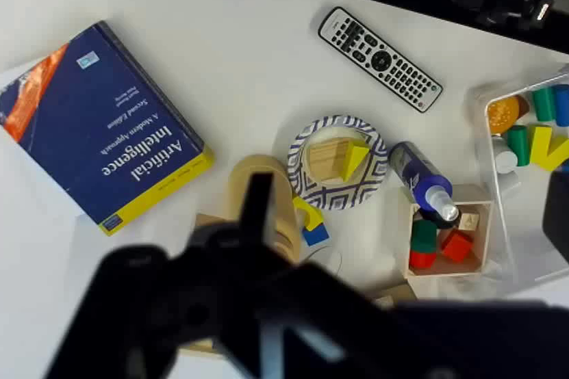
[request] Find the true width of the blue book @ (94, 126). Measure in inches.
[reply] 9.5 inches.
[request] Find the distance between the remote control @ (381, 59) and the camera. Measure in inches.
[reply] 28.4 inches.
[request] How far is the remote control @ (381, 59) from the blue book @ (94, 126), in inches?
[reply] 15.9 inches.
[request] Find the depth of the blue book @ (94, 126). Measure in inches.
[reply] 26.5 inches.
